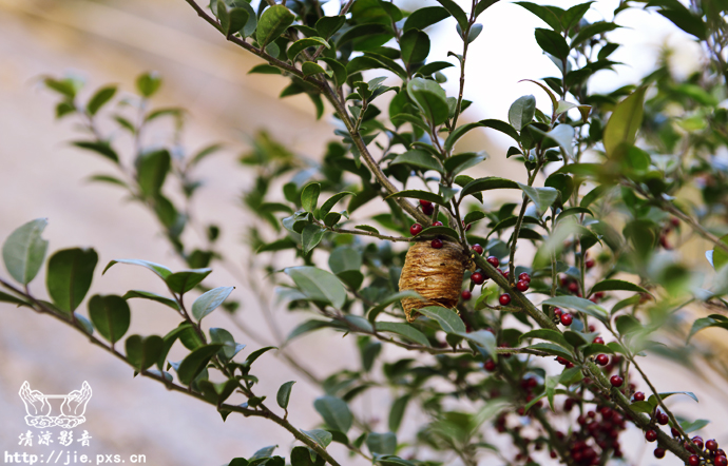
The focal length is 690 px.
### I'd like the real length of the green leaf at (625, 121), please. Reply in plain English.
That's around 2.6 cm.

